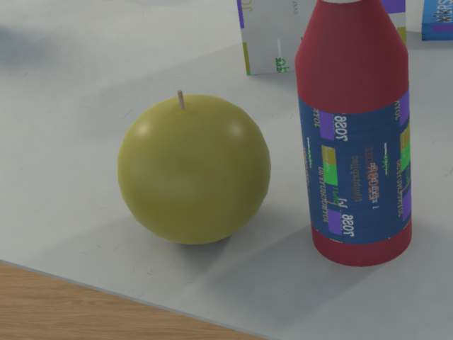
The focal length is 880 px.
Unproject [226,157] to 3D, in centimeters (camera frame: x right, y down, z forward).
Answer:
(0.0, -0.6, 44.2)

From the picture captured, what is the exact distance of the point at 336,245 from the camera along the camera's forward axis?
1.480ft

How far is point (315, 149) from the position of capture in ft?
1.394

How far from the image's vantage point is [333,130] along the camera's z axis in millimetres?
410

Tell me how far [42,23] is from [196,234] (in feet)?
1.278

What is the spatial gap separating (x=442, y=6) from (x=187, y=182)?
0.312 metres

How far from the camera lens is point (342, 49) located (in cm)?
39.1

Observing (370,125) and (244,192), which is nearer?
(370,125)

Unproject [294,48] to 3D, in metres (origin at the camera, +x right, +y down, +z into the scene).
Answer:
(0.048, -0.086, 0.625)

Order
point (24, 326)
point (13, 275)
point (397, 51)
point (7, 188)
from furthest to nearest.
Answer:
point (13, 275) > point (24, 326) > point (7, 188) > point (397, 51)

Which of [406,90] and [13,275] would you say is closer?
[406,90]

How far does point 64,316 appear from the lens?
1.733m

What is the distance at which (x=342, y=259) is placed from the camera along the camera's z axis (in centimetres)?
45.5

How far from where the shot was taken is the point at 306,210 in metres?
0.499

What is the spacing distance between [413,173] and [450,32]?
17.0 cm

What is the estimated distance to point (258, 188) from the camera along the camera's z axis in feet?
1.505

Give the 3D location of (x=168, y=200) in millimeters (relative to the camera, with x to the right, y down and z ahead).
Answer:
(-29, 15, 443)

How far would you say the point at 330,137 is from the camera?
0.413m

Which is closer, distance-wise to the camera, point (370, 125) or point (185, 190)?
point (370, 125)

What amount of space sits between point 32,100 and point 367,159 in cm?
32.1

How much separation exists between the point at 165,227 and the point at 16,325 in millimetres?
1359

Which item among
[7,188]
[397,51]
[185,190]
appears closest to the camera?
[397,51]

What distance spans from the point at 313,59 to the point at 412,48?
26.1cm
